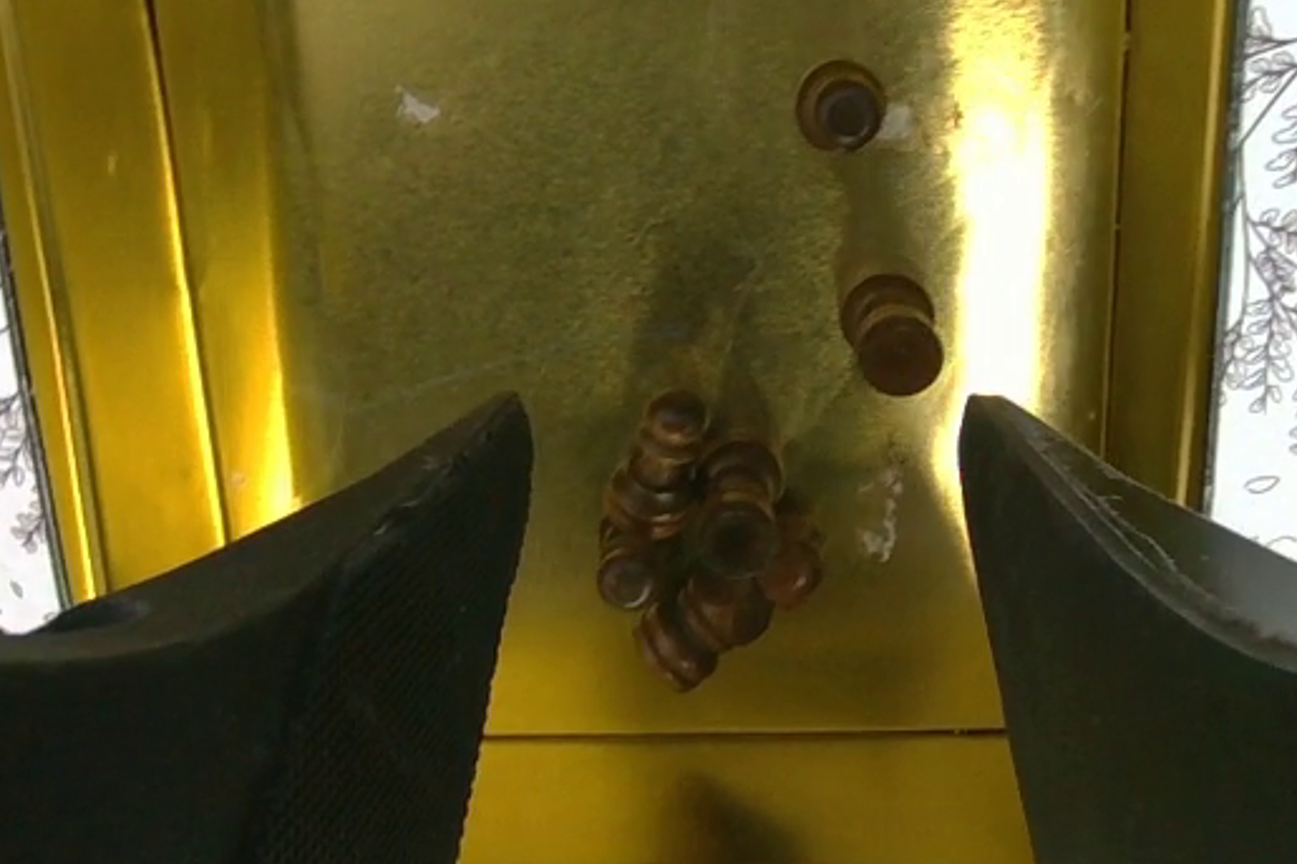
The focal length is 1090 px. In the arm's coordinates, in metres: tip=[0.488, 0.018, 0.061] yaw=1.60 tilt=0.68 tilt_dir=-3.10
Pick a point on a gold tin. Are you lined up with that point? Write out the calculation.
Gold tin: at (406, 39)
Going straight down, the gripper lands at: (755, 334)
Error right in the image ≈ -0.060 m
Error up in the image ≈ 0.054 m
Image right, in the arm's axes = (cos(yaw), sin(yaw)) = (cos(1.60), sin(1.60)) = (-0.029, 1.000)
Image up, in the arm's axes = (-sin(yaw), cos(yaw)) = (-1.000, -0.029)
Move = error right · image right + error up · image up = -0.060 · (-0.029, 1.000) + 0.054 · (-1.000, -0.029) = (-0.052, -0.062) m
Goal = tip + move = (0.488, 0.018) + (-0.052, -0.062) = (0.436, -0.044) m
Distance to move = √((-0.052)² + (-0.062)²) = 0.081 m
Lined up (within 0.02 m)? 0.081 ≥ 0.02, so no
